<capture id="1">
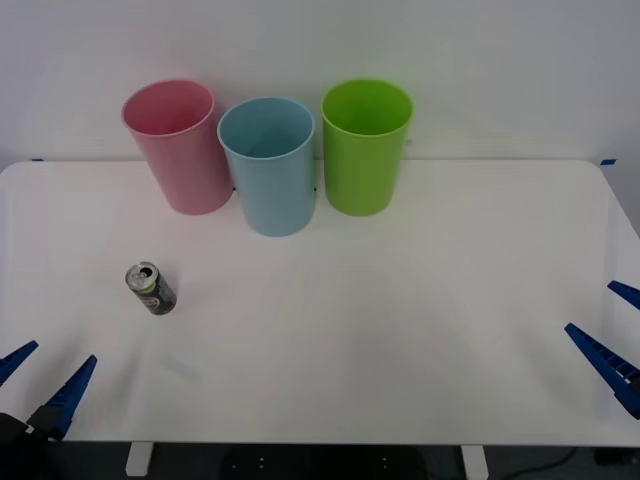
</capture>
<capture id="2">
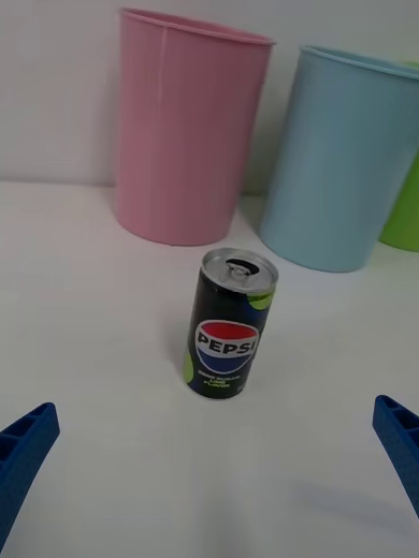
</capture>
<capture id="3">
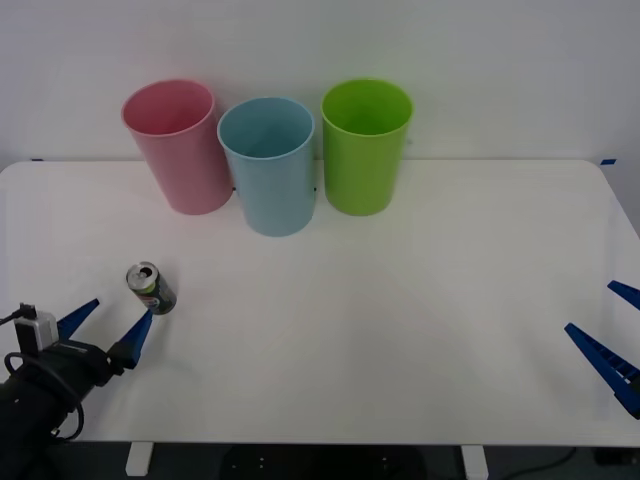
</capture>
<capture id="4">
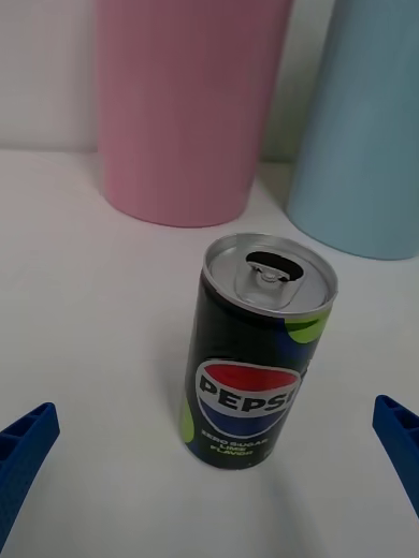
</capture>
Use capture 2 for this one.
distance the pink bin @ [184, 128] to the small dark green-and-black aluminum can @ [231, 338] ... 24.8 centimeters.
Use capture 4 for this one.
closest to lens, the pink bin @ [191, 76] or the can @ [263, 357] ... The can.
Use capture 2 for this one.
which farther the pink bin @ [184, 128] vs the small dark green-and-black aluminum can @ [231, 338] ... The pink bin.
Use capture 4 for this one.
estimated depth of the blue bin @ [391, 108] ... 31.5 centimeters.
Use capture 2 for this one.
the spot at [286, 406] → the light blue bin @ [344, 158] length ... 26.6 centimeters.
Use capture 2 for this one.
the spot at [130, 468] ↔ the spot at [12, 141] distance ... 47.1 centimeters.
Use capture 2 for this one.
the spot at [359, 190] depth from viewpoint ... 45.2 centimeters.
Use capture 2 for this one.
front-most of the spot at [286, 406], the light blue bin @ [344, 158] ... The spot at [286, 406].
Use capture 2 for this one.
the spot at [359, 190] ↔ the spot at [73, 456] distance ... 37.4 centimeters.
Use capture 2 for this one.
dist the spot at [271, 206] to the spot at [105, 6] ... 30.0 centimeters.
